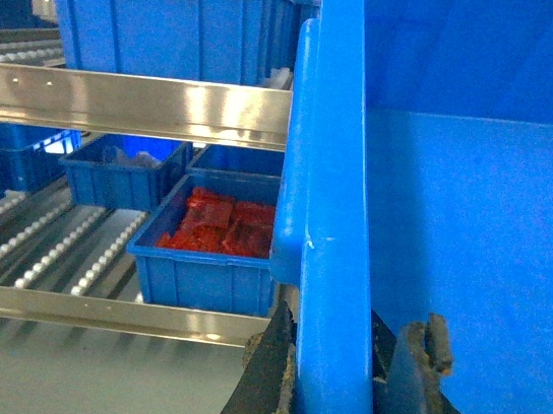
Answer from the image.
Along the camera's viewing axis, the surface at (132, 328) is 0.98 m out.
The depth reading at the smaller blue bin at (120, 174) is 1.37 m.
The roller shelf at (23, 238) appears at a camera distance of 1.23 m.
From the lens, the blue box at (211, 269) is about 0.93 m away.
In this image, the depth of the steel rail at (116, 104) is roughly 0.70 m.
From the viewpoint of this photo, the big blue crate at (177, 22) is 0.63 m away.
